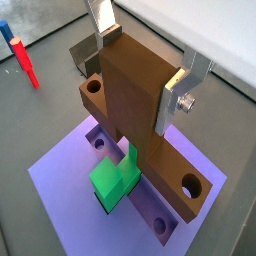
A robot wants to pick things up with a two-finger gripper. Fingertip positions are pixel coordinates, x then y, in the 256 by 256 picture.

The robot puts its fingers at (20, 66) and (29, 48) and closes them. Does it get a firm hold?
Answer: Yes

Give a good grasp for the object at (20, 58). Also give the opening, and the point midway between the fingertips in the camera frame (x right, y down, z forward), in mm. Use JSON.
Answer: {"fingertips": [[13, 61], [32, 52]], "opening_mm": 44, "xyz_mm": [-238, -126, 361]}

